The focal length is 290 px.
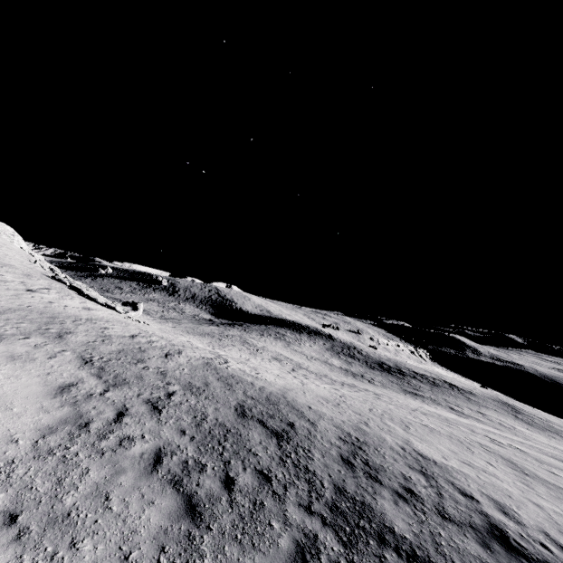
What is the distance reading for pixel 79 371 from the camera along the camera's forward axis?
10.3 m

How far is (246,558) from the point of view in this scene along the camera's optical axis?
5.36m

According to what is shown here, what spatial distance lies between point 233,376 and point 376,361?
59.7 m

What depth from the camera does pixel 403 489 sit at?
852 cm

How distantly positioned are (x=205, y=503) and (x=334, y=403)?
1023 cm

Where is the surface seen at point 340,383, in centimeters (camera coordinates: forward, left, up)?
(3404, -700, -1223)

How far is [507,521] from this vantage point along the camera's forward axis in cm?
817

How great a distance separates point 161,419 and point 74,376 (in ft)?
11.9

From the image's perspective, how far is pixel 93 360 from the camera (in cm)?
1147

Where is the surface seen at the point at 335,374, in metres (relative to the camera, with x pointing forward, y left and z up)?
(44.84, -8.38, -14.70)

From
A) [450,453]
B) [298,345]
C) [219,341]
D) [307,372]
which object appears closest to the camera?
[450,453]

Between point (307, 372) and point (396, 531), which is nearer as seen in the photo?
point (396, 531)

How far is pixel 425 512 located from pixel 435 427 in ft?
34.5

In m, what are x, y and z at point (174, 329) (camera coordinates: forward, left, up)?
(42.39, 15.74, -7.22)

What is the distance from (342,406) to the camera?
15.0 metres

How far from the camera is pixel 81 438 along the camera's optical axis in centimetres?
722

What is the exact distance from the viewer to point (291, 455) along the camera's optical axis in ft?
29.0

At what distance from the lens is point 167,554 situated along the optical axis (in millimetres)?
5090

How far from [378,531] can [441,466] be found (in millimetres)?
5208

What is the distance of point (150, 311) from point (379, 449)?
237 ft

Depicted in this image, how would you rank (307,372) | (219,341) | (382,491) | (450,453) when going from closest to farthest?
(382,491)
(450,453)
(307,372)
(219,341)

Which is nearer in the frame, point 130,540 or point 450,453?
point 130,540

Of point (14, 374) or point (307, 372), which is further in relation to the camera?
point (307, 372)
